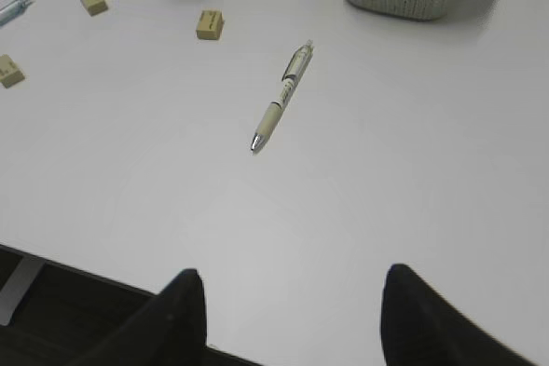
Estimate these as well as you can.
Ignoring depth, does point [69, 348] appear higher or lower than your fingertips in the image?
Lower.
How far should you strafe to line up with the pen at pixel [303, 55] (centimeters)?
Right: 1.5cm.
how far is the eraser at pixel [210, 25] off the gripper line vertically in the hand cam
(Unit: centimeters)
Up: 4.7cm.
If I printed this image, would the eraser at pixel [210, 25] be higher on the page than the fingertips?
Yes.
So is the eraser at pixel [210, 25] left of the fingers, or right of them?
Left.
